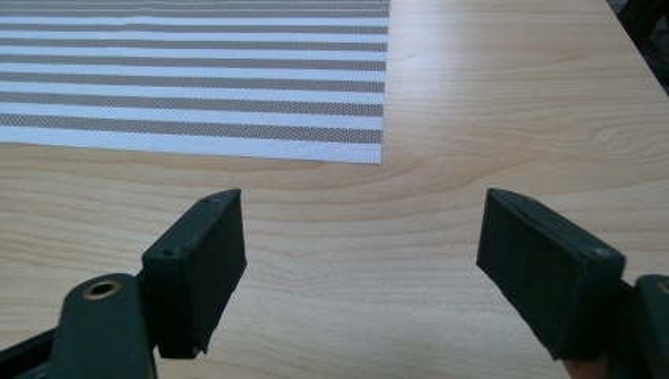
the spot at pixel (308,51) depth beyond the spot at pixel (156,138) (centimetres) = 4.1
the spot at pixel (493,272)/the spot at pixel (295,182) closer to camera = spot at pixel (493,272)
the spot at pixel (461,296) range from camera (centimetres) = 15.0
the spot at pixel (546,114) depth from viewpoint (centimetres) = 20.6
measured depth of the spot at pixel (505,123) (centimetres) = 20.4
the spot at pixel (308,51) distance from the spot at pixel (461,296) (centimetres) = 19.9
